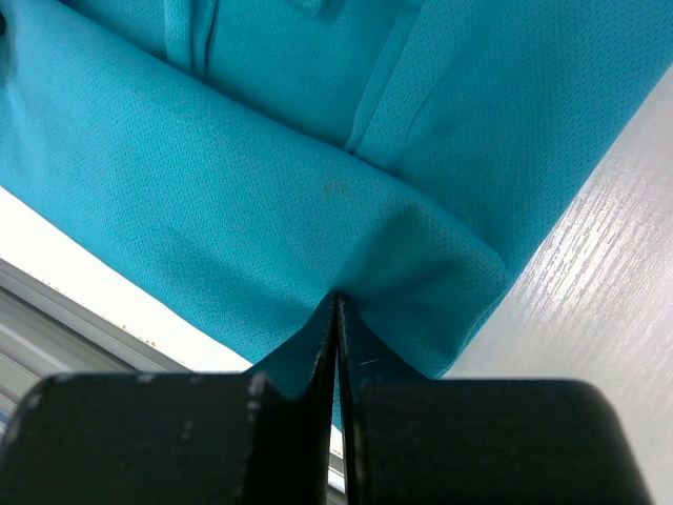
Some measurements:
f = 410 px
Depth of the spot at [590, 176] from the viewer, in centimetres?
About 11.9 centimetres.

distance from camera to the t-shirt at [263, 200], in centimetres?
About 14.0 centimetres.

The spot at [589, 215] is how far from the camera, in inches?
About 4.8 inches.

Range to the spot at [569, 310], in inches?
About 5.1 inches.

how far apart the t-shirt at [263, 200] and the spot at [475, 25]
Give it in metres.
About 0.083 metres.

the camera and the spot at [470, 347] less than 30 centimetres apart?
Yes.

